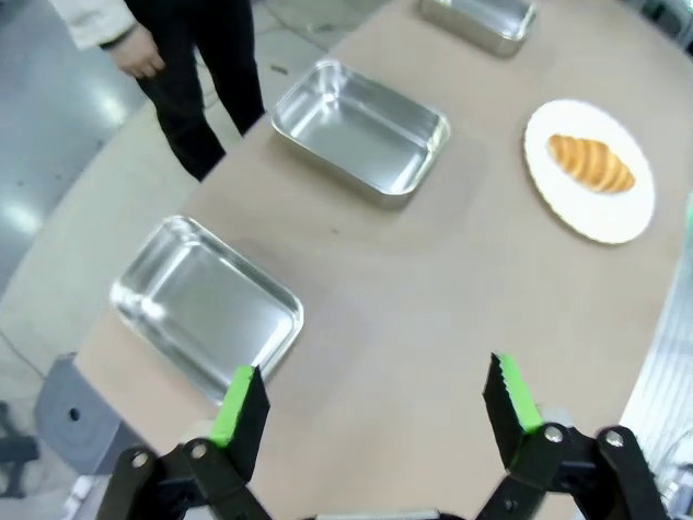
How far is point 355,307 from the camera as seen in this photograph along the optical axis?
1.381ft

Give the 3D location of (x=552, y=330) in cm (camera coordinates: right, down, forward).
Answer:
(24.0, 8.1, 41.6)

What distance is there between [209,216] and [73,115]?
70.98 inches

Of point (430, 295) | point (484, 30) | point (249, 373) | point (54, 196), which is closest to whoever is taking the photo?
point (249, 373)

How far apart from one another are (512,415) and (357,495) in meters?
0.325

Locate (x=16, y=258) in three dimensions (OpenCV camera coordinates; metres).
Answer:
(-1.519, -0.011, 1.382)

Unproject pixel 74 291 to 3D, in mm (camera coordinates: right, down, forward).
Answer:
(-1107, 126, 1355)

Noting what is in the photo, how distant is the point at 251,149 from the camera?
0.471m

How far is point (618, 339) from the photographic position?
1.355ft

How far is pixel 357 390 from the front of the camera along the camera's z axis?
0.395m

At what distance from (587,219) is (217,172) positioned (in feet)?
1.543

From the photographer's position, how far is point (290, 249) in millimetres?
437

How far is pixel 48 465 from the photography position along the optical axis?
1.121 meters

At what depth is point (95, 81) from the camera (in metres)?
1.644

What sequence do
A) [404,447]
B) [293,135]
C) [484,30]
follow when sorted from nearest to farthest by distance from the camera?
[404,447] → [293,135] → [484,30]

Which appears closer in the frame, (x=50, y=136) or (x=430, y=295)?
(x=430, y=295)

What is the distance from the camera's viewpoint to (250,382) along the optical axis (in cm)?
12.6

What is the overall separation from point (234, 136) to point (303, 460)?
1.427 metres

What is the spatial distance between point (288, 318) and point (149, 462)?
0.323 meters

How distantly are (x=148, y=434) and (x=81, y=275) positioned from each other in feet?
4.380

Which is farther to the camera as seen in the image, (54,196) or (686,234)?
(54,196)

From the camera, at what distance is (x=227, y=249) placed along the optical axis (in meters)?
0.384

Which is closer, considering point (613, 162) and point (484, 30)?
point (613, 162)
